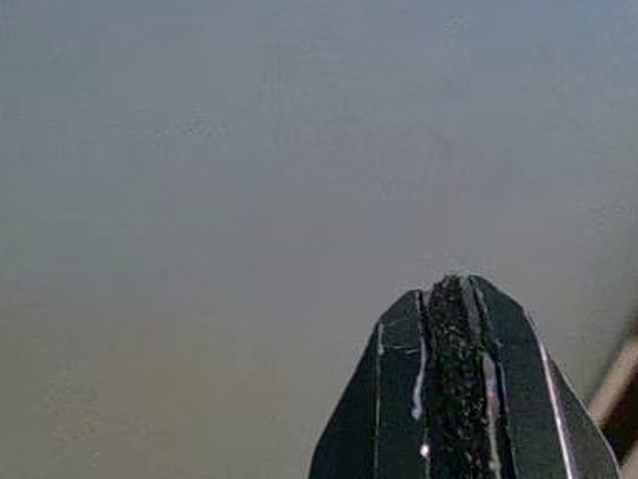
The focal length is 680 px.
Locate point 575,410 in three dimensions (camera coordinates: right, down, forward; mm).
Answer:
(29, 19, 74)

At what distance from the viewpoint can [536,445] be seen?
69 millimetres

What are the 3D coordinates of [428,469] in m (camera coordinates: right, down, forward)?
(0.012, 0.024, 0.070)

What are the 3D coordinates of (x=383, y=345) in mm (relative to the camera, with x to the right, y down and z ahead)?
(9, 14, 88)

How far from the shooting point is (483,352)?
80mm

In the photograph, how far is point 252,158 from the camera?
214 mm

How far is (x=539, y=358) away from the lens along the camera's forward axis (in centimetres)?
7.8

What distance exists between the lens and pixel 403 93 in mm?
236

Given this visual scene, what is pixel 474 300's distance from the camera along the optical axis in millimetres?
90

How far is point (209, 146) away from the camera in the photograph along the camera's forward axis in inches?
7.98

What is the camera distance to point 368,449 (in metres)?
0.075

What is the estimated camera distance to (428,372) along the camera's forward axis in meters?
0.080
